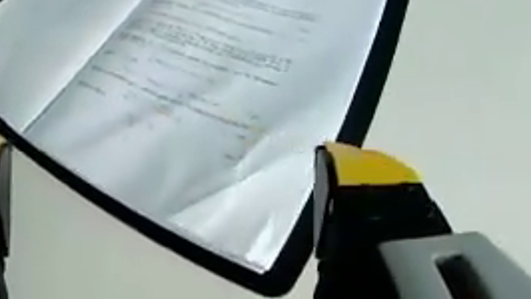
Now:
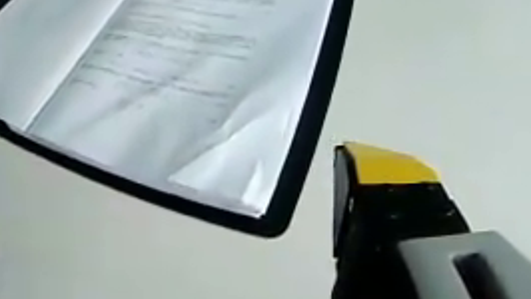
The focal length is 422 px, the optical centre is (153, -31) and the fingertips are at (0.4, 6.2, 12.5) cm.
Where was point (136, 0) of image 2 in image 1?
out of view
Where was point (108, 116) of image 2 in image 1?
[115, 132]
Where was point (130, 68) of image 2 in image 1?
[144, 78]
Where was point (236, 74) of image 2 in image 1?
[262, 102]
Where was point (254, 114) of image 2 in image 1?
[275, 154]
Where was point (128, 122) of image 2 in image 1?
[135, 143]
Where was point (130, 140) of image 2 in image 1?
[135, 164]
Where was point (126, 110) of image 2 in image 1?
[134, 128]
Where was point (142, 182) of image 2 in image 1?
[144, 214]
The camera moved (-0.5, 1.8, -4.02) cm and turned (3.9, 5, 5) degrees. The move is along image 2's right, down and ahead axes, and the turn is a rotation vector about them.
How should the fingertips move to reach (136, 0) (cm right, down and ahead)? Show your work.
In image 1: out of view, so can't triangulate
Depth ≈ 38.1 cm
Right of the camera = (x - centre x) * depth / focal length = (136 - 153) * 38.1 / 422 = -1.5 cm
Down from the camera = (y - centre y) * depth / focal length = (0 - (-31)) * 38.1 / 422 = 2.8 cm
From the fingertips = (right, down, depth) - fingertips = (-1.5, 2.8, 38.1) - (0.4, 6.2, 12.5) = (-1.9, -3.4, 25.6) cm
Between the fingers? no
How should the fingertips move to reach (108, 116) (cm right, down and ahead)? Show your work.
In image 1: (115, 132)
Lens distortion: small
Without the rotation = (115, 132) rotated by (-3.9, -5, -5) degrees = (92, 172)
Parallax in y = 172 - 116 = 56 px
Pixels from centre = 172 - (-31) = 203 px
Depth = (focal length * move down - pixels from centre * move ahead) / parallax = (422 * 1.8 - 203 * (-4.02)) / 56 = (759.6 - (-816.06)) / 56 = 1575.66 / 56 = 28.1 cm
Right of the camera ≈ -3.2 cm
Down from the camera ≈ 10.3 cm
From the fingertips = (right, down, depth) - fingertips = (-3.2, 10.3, 28.1) - (0.4, 6.2, 12.5) = (-3.6, 4.1, 15.6) cm
Between the fingers? no
